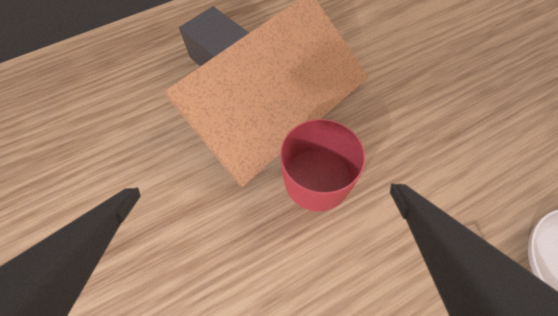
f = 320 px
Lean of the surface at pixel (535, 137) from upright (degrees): 90°
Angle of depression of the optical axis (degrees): 62°
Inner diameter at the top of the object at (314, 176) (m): 0.062 meters
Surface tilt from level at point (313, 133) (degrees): 87°
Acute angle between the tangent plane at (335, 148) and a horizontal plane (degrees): 86°
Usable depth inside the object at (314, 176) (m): 0.045 meters
